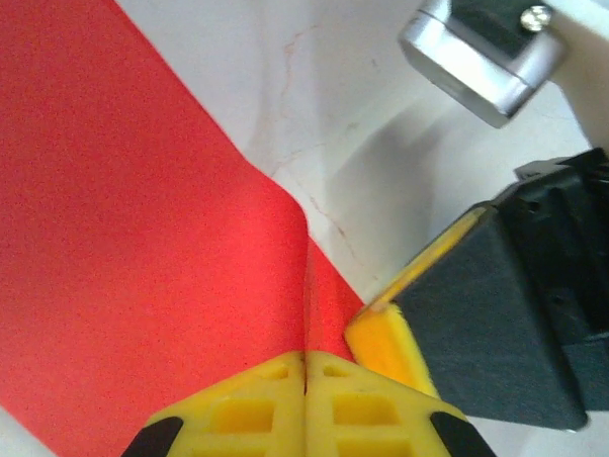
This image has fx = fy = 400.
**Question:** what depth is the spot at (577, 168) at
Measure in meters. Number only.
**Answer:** 0.102

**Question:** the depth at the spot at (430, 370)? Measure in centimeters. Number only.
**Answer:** 11.5

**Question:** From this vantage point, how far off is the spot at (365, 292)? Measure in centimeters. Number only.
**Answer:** 15.7

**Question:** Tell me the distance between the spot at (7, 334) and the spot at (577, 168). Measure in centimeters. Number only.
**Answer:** 15.5

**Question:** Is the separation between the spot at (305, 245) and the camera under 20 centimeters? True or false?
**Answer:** true

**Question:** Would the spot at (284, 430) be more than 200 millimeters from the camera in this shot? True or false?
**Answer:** false

